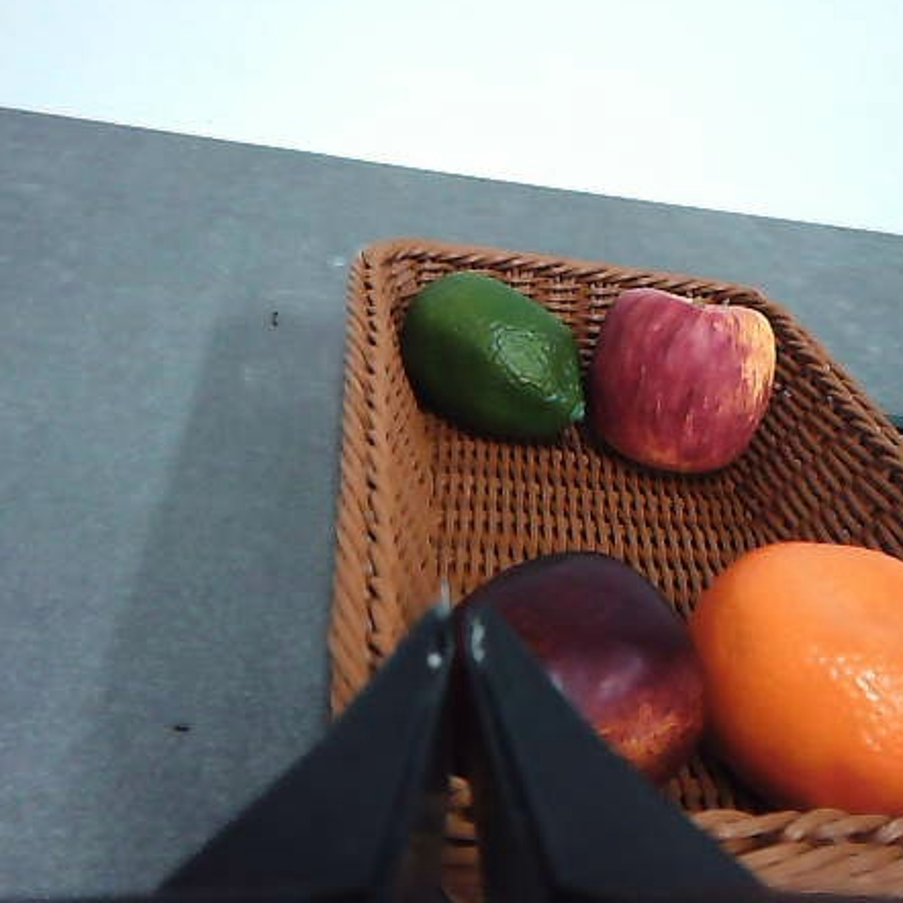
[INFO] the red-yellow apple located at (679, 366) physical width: 6.6 centimeters.
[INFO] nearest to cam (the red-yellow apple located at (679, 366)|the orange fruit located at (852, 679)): The orange fruit.
